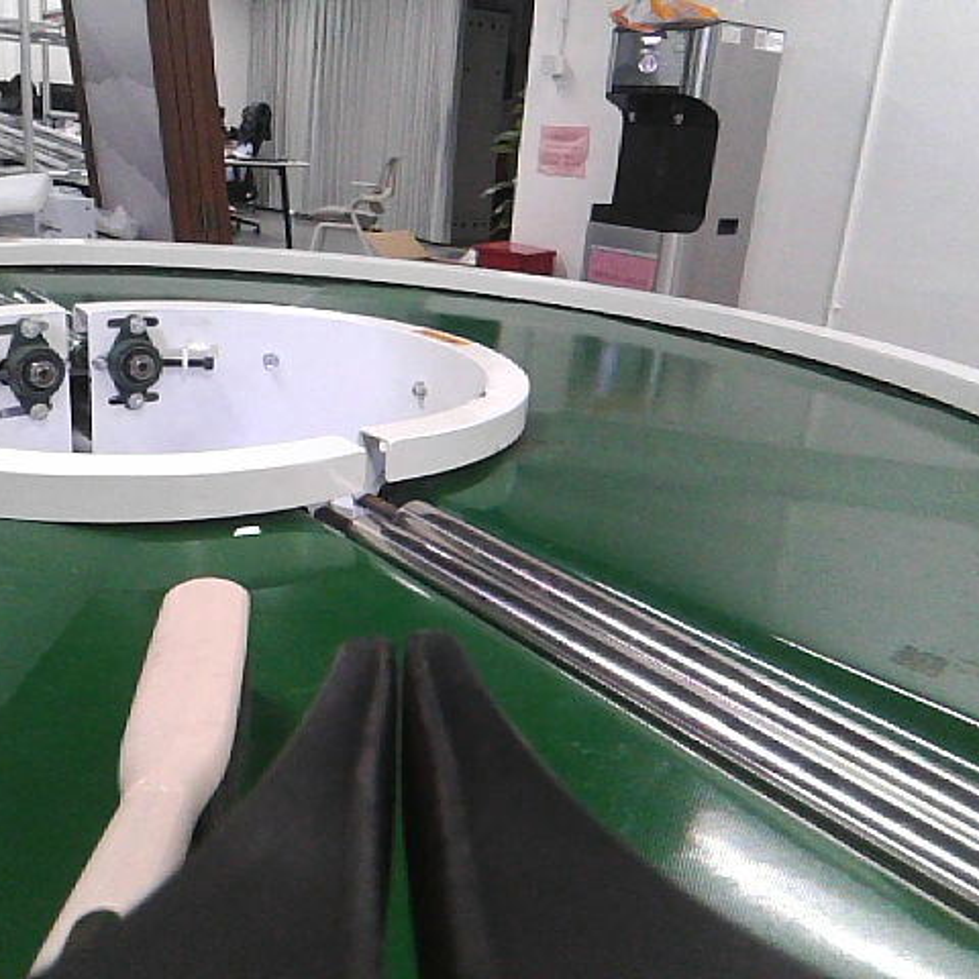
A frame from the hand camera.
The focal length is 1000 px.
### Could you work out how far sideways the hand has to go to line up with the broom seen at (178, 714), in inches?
left by 2.8

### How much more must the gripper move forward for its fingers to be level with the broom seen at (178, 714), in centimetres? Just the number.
18.8

